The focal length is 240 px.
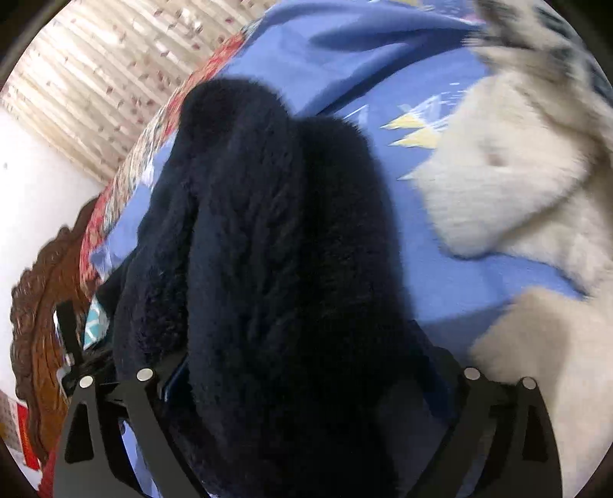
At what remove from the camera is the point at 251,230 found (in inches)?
3.20

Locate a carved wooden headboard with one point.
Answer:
(38,307)

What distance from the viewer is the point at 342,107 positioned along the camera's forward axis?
0.840 ft

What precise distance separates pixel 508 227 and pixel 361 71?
0.267 meters

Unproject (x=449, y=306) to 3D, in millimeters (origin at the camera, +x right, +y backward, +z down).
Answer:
(75, -107, 24)

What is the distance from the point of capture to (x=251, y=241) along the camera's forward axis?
0.080 metres

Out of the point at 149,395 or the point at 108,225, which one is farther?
the point at 108,225

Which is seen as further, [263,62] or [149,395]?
[263,62]

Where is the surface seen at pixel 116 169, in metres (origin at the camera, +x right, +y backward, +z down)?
(-1.171, -1.022, -0.563)

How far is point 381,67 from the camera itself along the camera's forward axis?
21.6 centimetres

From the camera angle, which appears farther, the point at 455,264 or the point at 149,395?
the point at 455,264

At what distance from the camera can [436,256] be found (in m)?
0.121

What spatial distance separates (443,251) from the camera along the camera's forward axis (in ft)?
0.395

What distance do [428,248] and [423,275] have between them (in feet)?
0.055

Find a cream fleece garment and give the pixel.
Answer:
(529, 214)

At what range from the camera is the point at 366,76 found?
226 mm

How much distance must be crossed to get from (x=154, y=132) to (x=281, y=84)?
16.08 inches

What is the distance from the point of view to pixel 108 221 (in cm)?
59.8

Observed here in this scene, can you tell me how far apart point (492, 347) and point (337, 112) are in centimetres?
29.6
